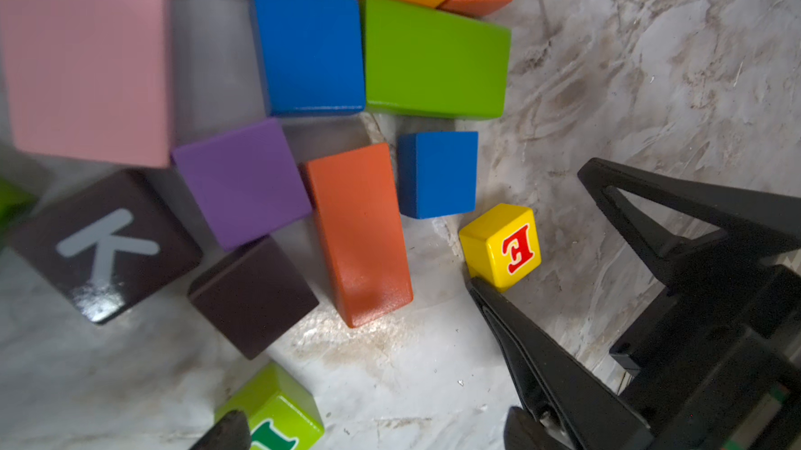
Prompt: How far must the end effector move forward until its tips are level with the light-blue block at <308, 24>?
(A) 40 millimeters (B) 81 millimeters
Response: A

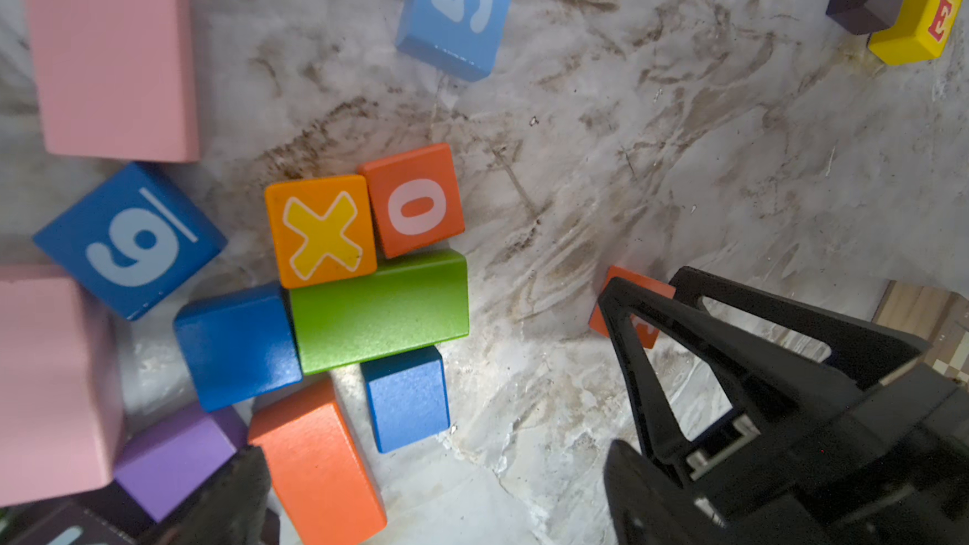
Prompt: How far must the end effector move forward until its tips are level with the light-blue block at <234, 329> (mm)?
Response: 26 millimeters.

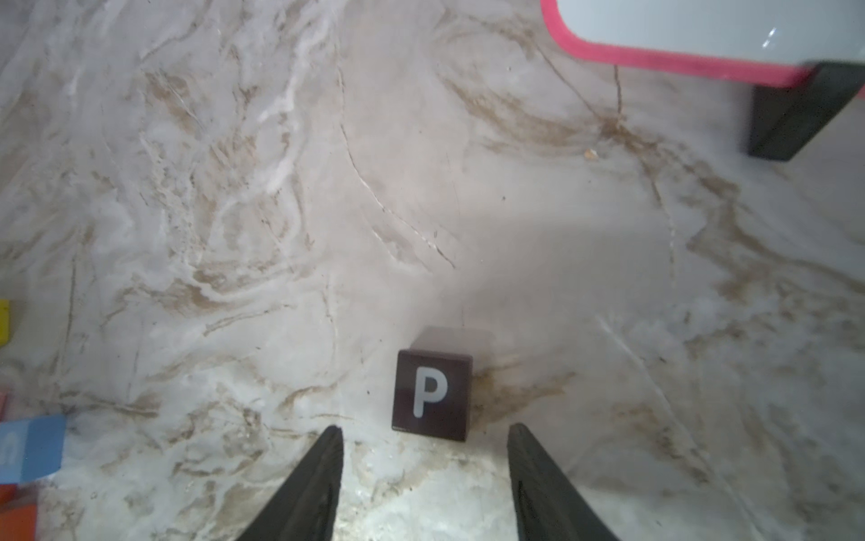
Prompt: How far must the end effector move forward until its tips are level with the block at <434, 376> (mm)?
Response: 27 millimeters.

